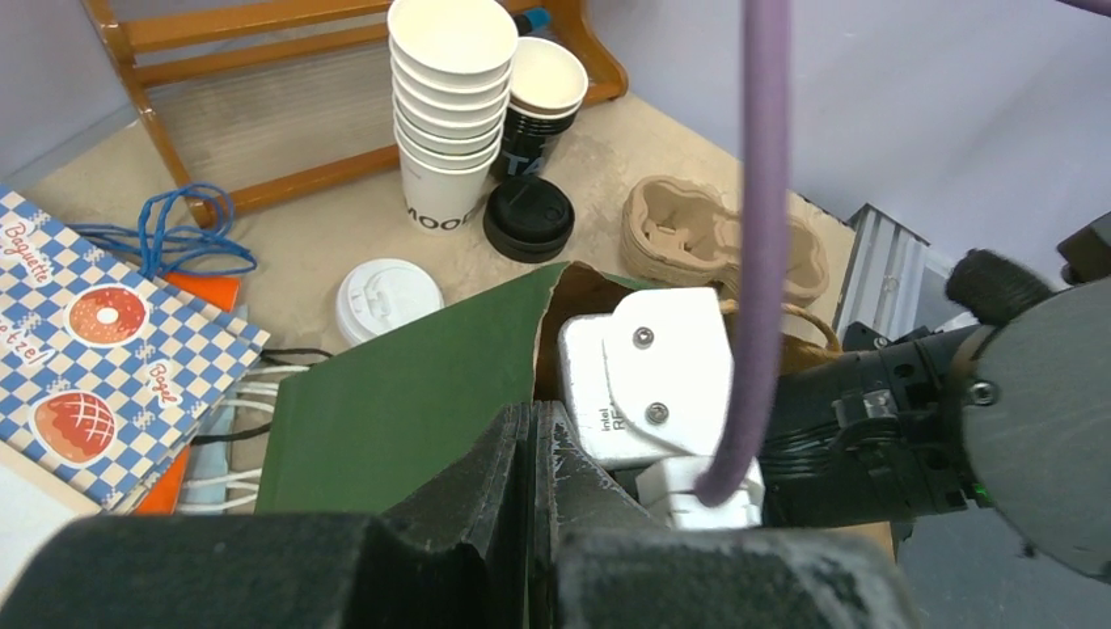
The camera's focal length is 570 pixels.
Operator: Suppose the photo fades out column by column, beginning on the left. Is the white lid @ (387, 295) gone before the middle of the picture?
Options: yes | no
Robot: yes
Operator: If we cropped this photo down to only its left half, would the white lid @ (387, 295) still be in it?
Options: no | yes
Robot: yes
